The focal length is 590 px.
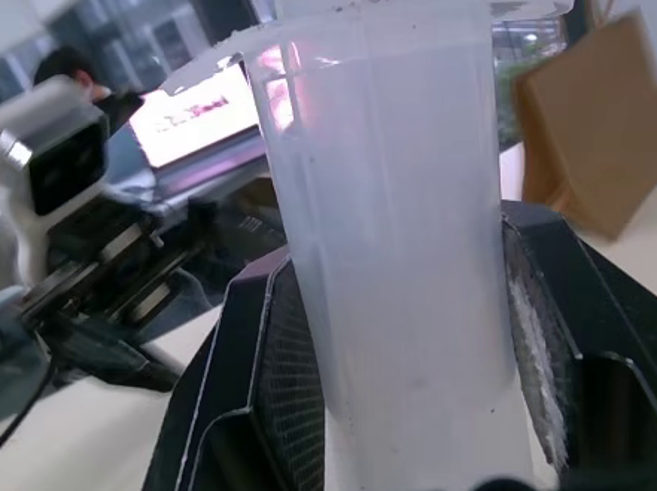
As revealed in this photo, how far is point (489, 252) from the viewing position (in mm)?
84

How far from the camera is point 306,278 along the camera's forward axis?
87 millimetres

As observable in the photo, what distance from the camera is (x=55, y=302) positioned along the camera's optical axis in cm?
25.5

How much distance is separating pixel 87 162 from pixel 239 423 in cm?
21.0

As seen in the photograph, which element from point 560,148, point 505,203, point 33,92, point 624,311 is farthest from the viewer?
point 560,148

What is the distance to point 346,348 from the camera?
88 millimetres

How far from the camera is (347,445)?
96mm

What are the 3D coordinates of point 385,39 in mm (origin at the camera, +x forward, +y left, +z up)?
(72, -7, 26)

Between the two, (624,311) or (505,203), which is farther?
(505,203)

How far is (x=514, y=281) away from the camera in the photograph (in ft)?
0.270

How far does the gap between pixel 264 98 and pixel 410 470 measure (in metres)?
0.062

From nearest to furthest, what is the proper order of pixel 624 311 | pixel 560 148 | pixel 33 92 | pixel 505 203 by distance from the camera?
pixel 624 311, pixel 505 203, pixel 33 92, pixel 560 148

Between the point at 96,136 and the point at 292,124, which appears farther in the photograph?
the point at 96,136

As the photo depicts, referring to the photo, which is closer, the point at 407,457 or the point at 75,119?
the point at 407,457

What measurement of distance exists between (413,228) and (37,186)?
200mm

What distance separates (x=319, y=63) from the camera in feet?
0.245

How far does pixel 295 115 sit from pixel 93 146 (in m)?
0.188

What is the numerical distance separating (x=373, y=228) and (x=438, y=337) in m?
0.019

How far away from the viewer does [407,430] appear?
3.64 inches

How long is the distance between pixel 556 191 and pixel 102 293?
1.309 feet

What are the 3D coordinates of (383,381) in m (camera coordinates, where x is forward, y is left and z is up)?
(0.089, -0.008, -0.020)

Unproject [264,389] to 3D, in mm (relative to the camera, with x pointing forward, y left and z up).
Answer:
(67, 7, -16)

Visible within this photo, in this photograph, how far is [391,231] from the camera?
0.261 ft
